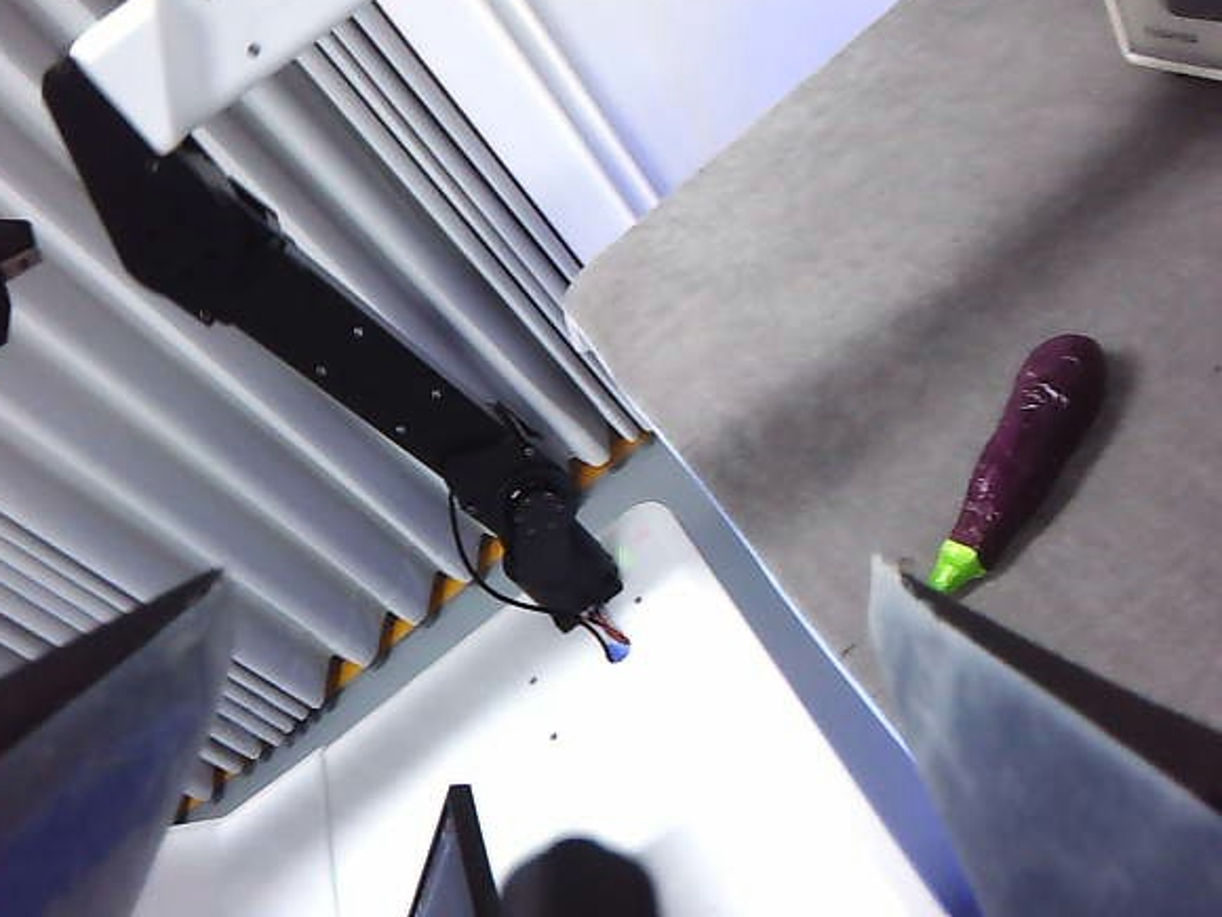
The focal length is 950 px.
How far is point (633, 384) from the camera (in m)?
0.796
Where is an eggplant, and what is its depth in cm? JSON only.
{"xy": [1056, 399], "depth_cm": 51.1}
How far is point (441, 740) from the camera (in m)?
0.659
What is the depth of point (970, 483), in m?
0.521
